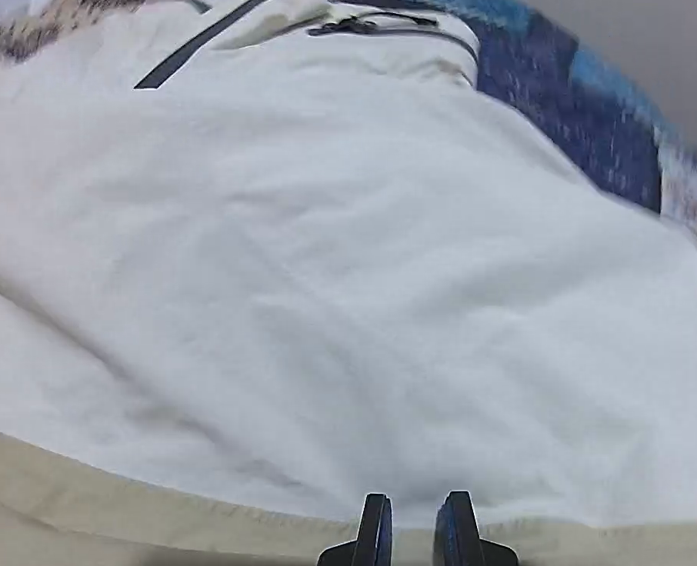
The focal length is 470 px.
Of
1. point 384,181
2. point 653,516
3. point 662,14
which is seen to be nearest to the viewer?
point 653,516

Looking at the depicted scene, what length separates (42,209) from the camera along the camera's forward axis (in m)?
0.15

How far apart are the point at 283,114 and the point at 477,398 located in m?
0.13

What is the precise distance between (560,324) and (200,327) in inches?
4.27

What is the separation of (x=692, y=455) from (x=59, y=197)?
0.24 meters

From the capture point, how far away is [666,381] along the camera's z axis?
0.12 m

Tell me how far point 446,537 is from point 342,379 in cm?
4.9

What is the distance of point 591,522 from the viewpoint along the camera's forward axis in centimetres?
10.1

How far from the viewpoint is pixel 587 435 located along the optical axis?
11.6cm

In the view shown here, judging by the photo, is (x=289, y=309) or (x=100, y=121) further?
(x=100, y=121)

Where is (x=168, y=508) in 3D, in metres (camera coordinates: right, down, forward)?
(-0.049, 0.056, 0.107)

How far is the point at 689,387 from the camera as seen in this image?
0.12 metres

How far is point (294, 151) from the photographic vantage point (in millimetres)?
170

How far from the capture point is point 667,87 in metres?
0.95

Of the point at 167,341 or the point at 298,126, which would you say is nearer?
the point at 167,341

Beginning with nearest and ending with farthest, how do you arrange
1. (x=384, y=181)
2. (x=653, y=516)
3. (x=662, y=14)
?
(x=653, y=516), (x=384, y=181), (x=662, y=14)

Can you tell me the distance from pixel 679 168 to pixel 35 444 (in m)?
0.40

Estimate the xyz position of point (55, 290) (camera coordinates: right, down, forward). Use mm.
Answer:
(-95, -3, 133)

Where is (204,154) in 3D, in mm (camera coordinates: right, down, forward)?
(-54, -49, 168)

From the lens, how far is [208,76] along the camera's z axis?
182mm

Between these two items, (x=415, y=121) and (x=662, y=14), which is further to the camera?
(x=662, y=14)

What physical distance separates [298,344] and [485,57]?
29.5 centimetres

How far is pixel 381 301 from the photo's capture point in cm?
13.7
